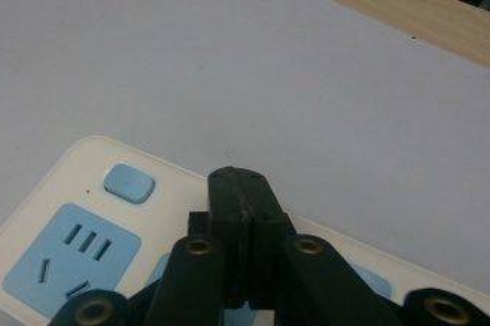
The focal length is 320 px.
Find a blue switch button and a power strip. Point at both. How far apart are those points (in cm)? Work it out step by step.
Blue switch button: pixel (130, 183), depth ≈ 11.8 cm
Power strip: pixel (88, 235), depth ≈ 11.0 cm
Difference across the image ≈ 2.1 cm
Depth difference = 11.8 − 11.0 = 0.8 cm
Distance = √(difference across the image² + depth difference²) = √(2.1² + 0.8²) = 2.2 cm
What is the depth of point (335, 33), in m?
0.207
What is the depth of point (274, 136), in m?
0.166
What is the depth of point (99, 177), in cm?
12.1
